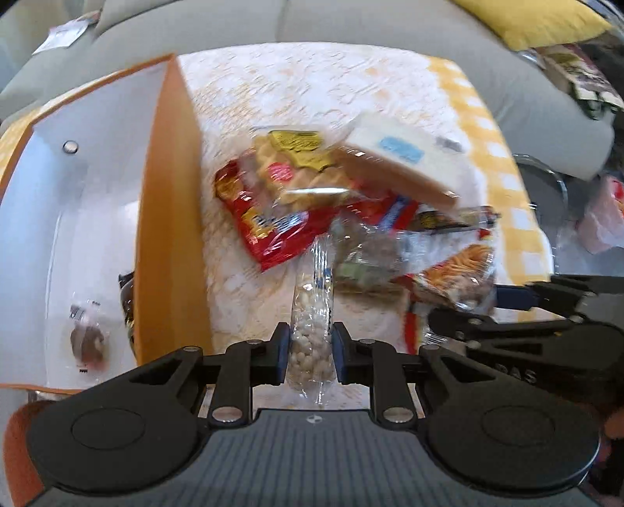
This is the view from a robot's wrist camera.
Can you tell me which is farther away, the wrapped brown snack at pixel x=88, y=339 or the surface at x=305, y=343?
The wrapped brown snack at pixel x=88, y=339.
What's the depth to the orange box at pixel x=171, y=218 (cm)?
About 17.5 centimeters.
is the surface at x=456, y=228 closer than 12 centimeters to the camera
No.
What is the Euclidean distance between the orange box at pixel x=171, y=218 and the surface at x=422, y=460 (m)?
About 0.186 meters.
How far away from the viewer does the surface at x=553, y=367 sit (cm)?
About 8.1 centimeters.
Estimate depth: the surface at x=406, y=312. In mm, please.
About 205 millimeters.
